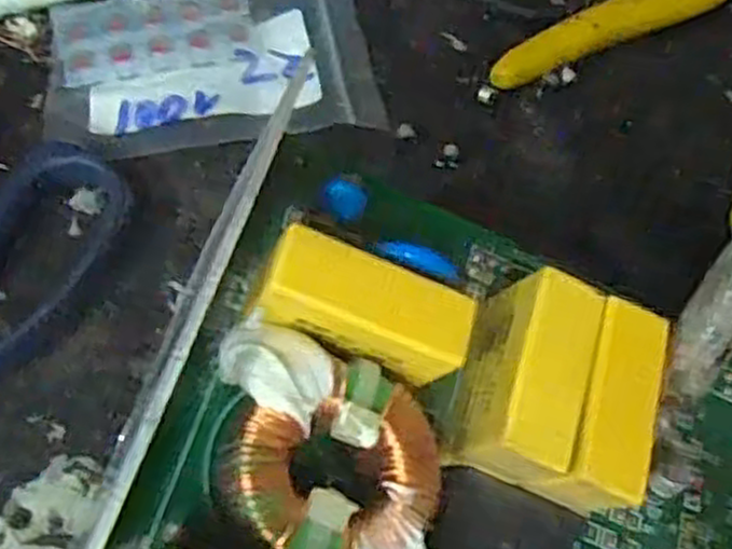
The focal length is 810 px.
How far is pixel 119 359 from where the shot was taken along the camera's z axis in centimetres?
19.7

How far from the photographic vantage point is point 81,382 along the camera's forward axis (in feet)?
0.632

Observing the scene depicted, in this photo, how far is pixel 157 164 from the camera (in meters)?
0.225

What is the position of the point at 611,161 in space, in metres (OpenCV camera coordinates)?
(0.071, -0.033, 0.245)

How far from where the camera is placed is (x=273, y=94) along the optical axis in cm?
23.8

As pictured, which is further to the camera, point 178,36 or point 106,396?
point 178,36

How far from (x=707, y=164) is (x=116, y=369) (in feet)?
0.578

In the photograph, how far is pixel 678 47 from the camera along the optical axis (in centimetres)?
25.9

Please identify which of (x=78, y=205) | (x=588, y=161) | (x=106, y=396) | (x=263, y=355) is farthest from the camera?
(x=588, y=161)

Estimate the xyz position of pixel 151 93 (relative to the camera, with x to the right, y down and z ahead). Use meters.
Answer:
(-0.064, -0.054, 0.234)

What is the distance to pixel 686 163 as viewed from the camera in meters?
0.246

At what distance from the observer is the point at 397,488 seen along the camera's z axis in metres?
0.098

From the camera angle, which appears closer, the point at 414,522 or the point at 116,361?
the point at 414,522

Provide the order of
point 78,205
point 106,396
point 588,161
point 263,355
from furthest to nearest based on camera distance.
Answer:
point 588,161, point 78,205, point 106,396, point 263,355

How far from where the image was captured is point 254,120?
0.768 feet

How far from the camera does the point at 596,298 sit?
4.37 inches

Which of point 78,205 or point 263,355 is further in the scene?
point 78,205

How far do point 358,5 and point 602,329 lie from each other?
18.6 cm

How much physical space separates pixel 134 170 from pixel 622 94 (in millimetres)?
148

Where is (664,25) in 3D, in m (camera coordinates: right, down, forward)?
(0.090, -0.076, 0.257)

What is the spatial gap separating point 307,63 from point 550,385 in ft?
0.540

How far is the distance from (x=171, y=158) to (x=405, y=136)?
67 millimetres
